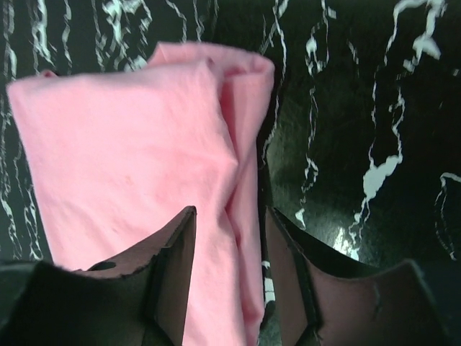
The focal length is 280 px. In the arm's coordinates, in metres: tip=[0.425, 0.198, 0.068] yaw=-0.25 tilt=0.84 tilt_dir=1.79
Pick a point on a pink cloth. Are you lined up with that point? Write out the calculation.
Pink cloth: at (128, 148)
Spot straight below the gripper: (259, 197)
Offset right in the image ≈ -0.094 m
Offset up in the image ≈ 0.032 m
Image right, in the arm's axes = (cos(yaw), sin(yaw)) = (cos(-0.25), sin(-0.25)) = (0.969, -0.247)
Image up, in the arm's axes = (-sin(yaw), cos(yaw)) = (0.247, 0.969)
Move = offset right · image right + offset up · image up = -0.094 · (0.969, -0.247) + 0.032 · (0.247, 0.969) = (-0.083, 0.054) m
Goal = tip + move = (0.425, 0.198) + (-0.083, 0.054) = (0.342, 0.252) m
Distance to move = √((-0.083)² + 0.054²) = 0.099 m
Lined up (within 0.02 m)? 0.099 ≥ 0.02, so no
